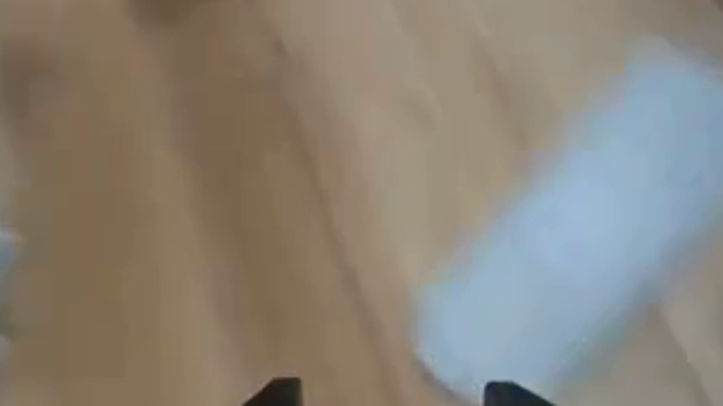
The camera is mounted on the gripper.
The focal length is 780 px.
[request] how far away is the surface at (246, 168) from the camera in this shot
I need it in mm.
[reply] roughly 191 mm
[request] How much is the distance from the surface at (127, 316) to the surface at (72, 72), in mm?
[reply] roughly 78 mm
[request] Compare the depth of the surface at (511, 111) and the surface at (717, 361). Which is farther?
[reply] the surface at (511, 111)
[request] What distance separates the surface at (127, 316) from the camera, in mm?
[reply] roughly 178 mm
[request] Tell me how far into the scene the surface at (165, 103) sits, measured from the camera. I need it in mm.
[reply] roughly 205 mm
[request] Tell me the distance from the viewpoint to the surface at (437, 235). I need it in mm.
[reply] roughly 174 mm
